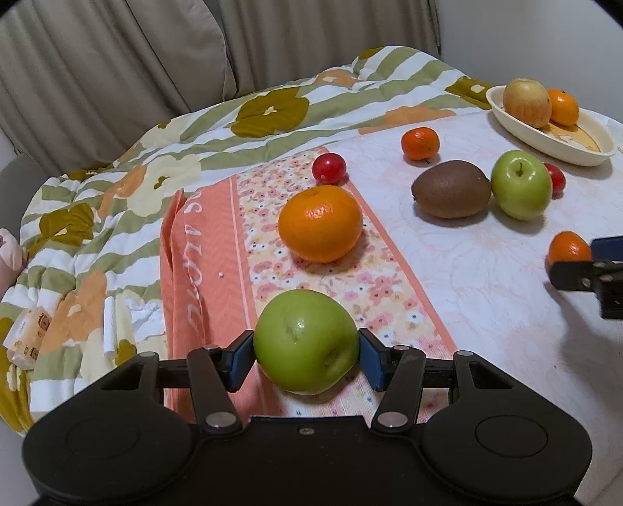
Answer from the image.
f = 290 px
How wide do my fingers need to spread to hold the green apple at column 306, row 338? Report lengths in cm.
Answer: around 4.8 centimetres
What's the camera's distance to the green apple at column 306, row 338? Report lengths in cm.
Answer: around 11.9 centimetres
